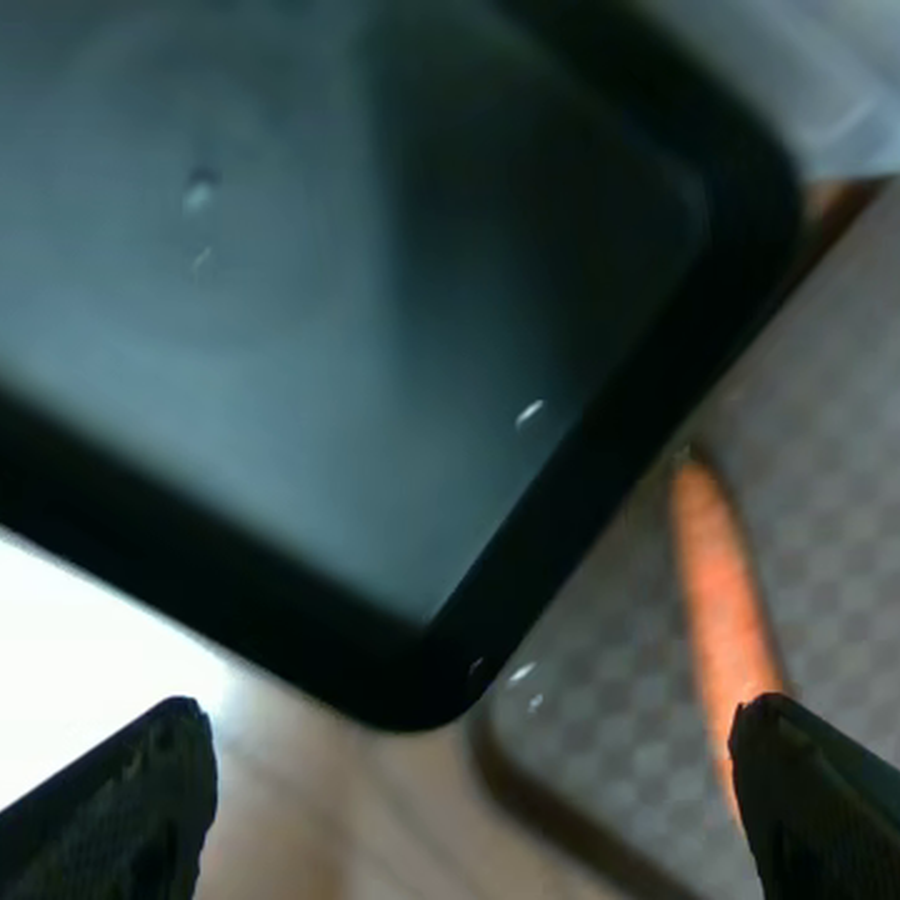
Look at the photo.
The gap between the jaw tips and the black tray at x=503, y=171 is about 17.3 cm.
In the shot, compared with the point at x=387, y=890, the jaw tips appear higher.
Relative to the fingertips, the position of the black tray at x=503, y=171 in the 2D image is higher.
